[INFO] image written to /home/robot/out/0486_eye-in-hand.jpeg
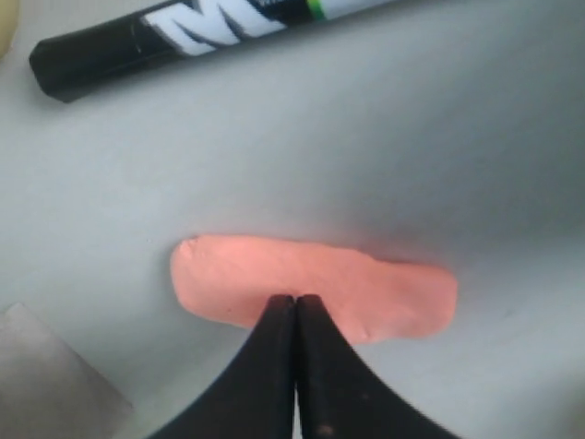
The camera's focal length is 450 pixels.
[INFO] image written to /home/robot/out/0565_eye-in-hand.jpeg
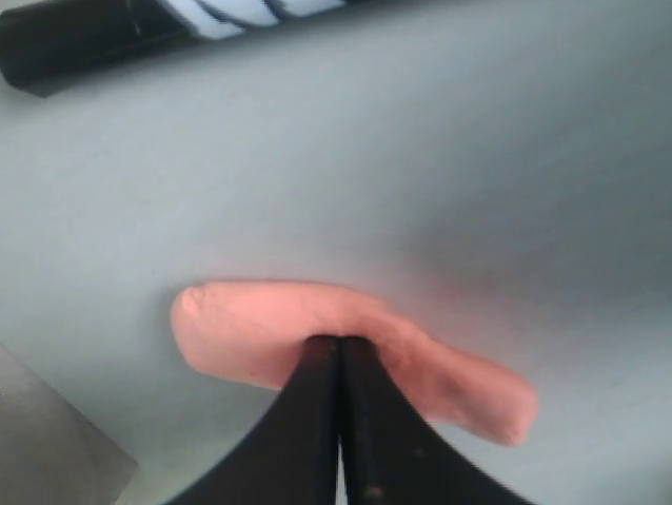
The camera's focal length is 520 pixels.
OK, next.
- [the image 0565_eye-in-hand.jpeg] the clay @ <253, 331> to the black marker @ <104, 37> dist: 5.8 cm
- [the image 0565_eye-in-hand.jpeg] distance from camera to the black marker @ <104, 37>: 7.9 cm
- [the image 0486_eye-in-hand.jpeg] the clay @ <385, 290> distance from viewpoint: 12.6 cm
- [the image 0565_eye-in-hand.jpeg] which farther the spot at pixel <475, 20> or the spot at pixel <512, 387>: The spot at pixel <512, 387>
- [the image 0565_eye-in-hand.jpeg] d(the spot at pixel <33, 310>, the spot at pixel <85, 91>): 5.6 cm
